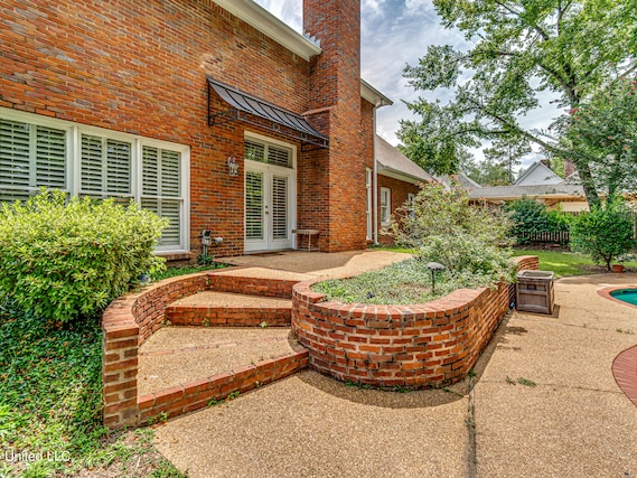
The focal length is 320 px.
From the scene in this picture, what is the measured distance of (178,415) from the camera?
2.46 metres

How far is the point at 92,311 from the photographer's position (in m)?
3.55

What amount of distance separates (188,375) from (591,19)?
1821 centimetres

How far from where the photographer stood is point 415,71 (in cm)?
1591

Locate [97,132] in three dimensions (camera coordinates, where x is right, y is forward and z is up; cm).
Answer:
(-364, 551, 176)

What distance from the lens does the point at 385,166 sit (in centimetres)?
1344

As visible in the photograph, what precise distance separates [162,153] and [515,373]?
665 centimetres

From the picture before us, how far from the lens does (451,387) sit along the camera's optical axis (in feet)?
9.53

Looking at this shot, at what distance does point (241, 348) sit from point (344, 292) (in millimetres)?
1287

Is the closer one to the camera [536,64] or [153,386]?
[153,386]

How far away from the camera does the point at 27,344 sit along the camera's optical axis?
3.11m

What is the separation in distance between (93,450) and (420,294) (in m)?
3.25

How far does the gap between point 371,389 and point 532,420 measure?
1.24 meters

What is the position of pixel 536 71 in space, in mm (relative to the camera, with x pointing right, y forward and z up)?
(10124, 14650, 7772)

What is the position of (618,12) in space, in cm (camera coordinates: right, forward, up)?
(1132, 1181, 852)

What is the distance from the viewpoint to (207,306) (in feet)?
13.8

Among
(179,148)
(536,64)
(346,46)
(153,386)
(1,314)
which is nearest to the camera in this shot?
(153,386)

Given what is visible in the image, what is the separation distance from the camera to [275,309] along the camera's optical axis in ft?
13.6

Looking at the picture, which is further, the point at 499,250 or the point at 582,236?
the point at 582,236

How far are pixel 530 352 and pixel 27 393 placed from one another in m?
4.85

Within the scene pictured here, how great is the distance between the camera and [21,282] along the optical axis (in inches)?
120

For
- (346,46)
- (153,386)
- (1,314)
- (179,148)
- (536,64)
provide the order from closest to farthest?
(153,386), (1,314), (179,148), (346,46), (536,64)

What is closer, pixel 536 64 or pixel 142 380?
pixel 142 380
